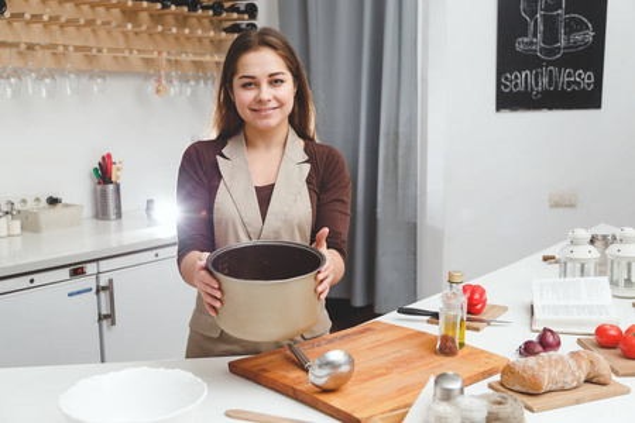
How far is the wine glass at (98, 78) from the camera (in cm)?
318.0
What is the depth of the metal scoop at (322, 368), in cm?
129.4
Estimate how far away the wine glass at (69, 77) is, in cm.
305.1
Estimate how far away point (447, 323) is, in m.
1.507
